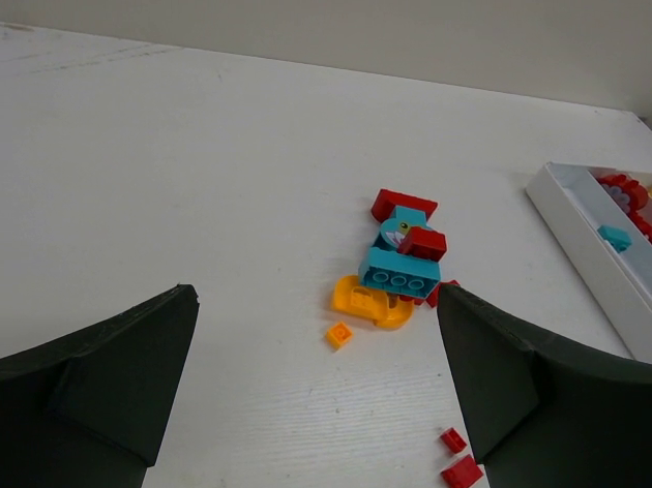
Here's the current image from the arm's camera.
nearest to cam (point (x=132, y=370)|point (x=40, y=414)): point (x=40, y=414)
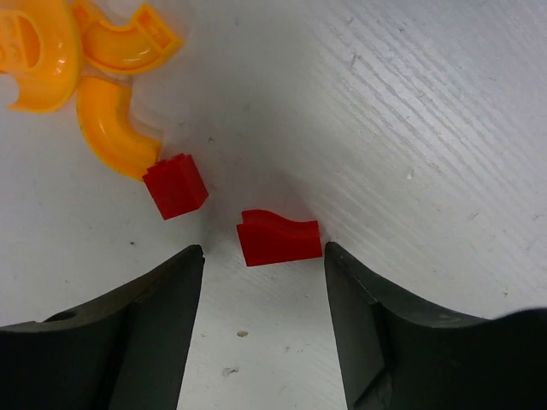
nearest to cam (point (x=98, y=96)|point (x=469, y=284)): point (x=98, y=96)
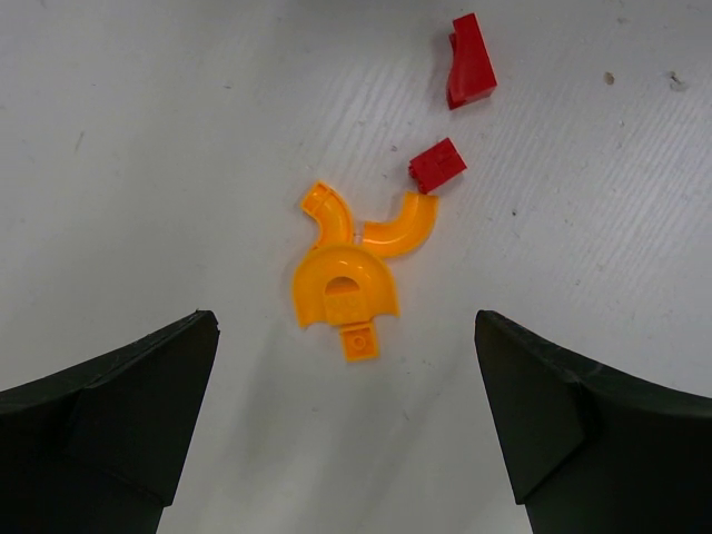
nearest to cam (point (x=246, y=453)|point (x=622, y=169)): point (x=622, y=169)
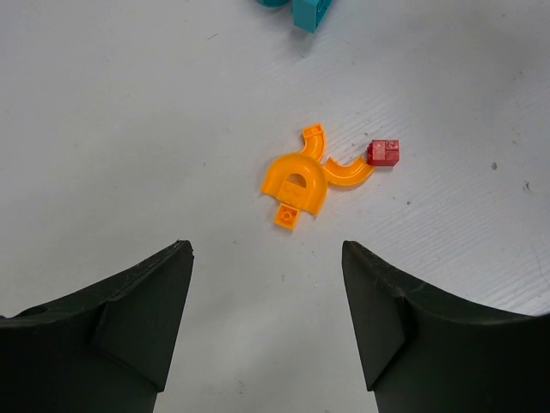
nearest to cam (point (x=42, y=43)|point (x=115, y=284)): point (x=115, y=284)
